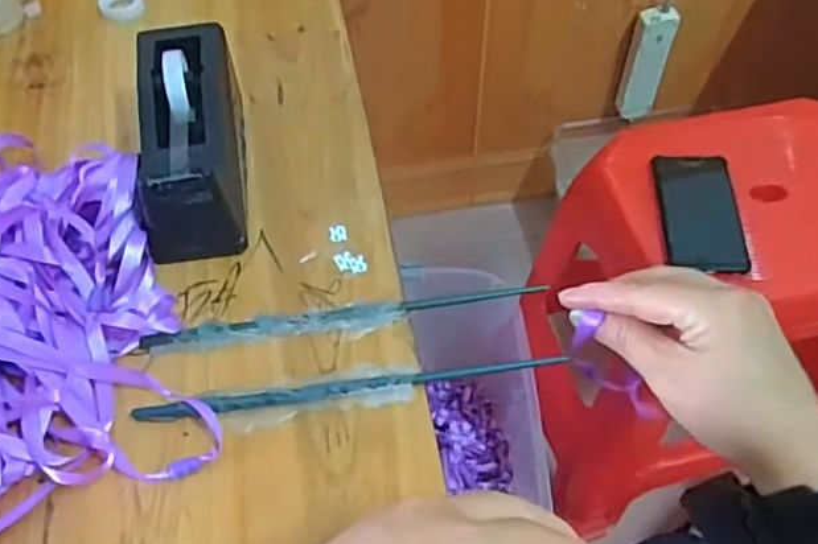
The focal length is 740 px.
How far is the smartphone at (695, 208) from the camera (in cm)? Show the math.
Edge pixels: (692, 156), (712, 273)
Physical size across the view ≈ 12.0 cm
Size in pixels = √((712 - 692)² + (273 - 156)²) = 119 px
Depth = focal length · physical size / size in pixels = 740 · 12.0 / 119 = 74.6 cm
